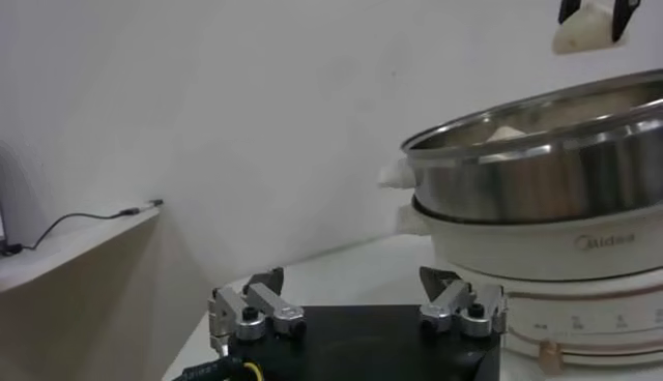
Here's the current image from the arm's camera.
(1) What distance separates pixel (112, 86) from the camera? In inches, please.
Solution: 27 in
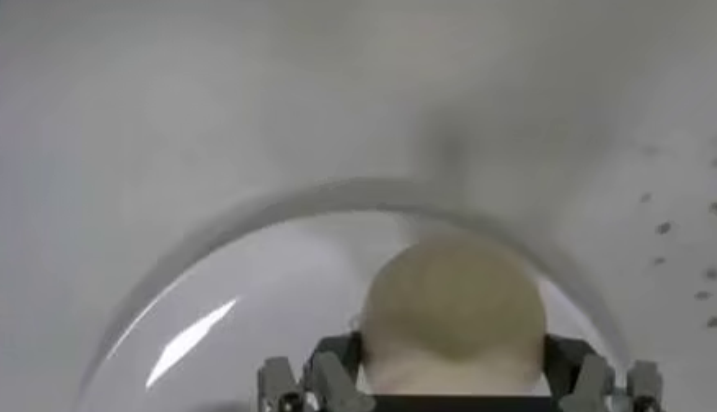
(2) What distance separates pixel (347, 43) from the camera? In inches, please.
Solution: 14 in
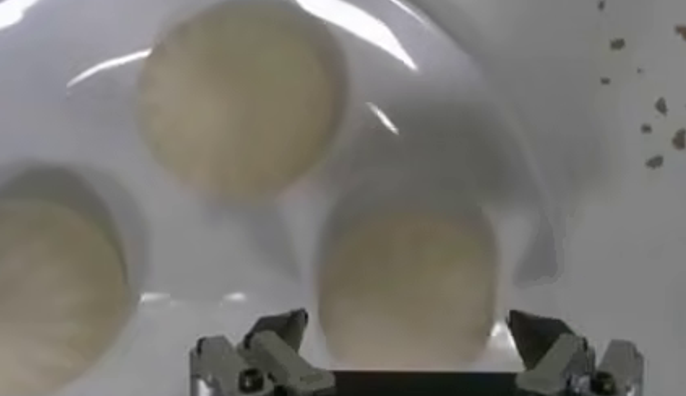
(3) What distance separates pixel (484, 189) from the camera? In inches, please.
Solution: 10 in
